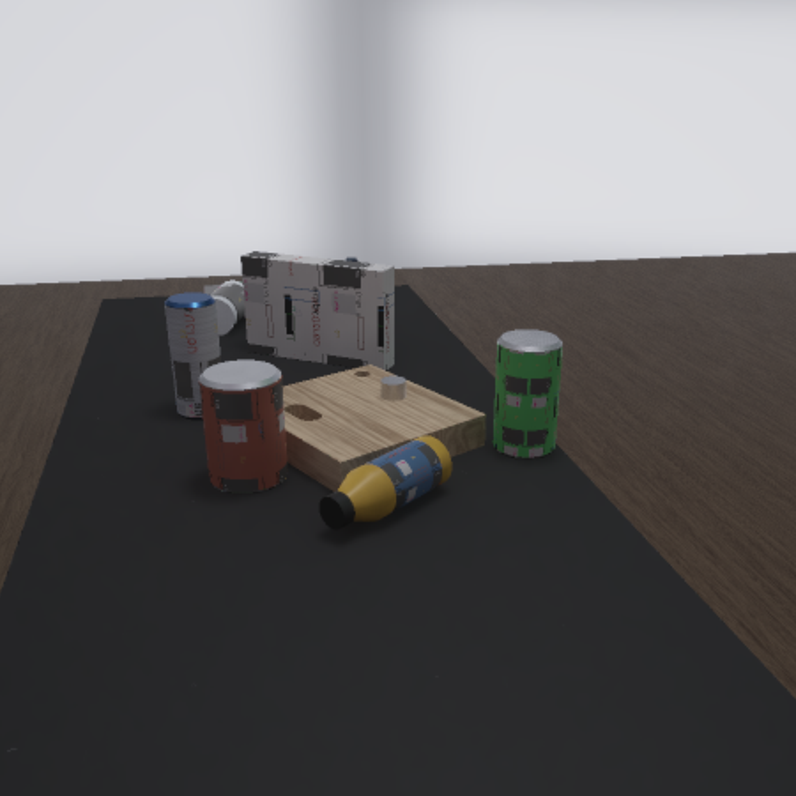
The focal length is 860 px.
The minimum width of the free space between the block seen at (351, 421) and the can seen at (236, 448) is 0.01 metres.
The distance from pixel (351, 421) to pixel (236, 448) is 0.14 metres.
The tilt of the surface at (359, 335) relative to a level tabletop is 90 deg.
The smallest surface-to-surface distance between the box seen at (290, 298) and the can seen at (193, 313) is 0.18 metres.
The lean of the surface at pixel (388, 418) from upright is 90 deg.
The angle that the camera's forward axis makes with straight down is 69 deg.
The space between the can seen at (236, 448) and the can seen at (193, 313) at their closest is 0.12 metres.
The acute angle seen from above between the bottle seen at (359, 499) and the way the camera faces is 41 deg.
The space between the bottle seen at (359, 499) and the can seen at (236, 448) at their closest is 0.08 metres.
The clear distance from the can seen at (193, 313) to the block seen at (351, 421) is 0.04 metres.
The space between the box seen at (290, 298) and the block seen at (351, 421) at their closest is 0.07 metres.
